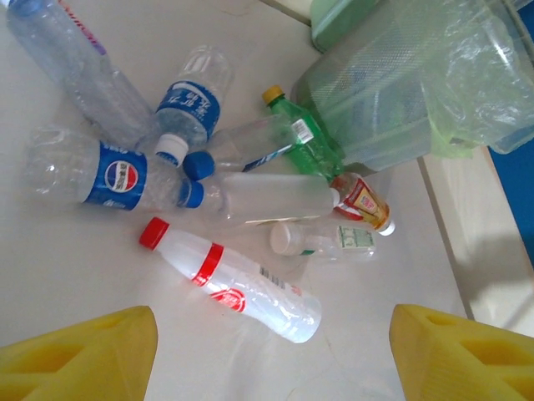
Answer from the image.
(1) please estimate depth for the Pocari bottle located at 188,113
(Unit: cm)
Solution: 33.4 cm.
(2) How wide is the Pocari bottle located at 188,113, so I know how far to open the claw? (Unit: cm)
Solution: 6.0 cm.
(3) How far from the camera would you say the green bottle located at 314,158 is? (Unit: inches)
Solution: 18.3 in.
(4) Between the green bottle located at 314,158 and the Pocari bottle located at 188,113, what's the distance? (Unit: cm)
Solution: 19.9 cm.
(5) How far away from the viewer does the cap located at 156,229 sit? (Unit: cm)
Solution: 30.8 cm.
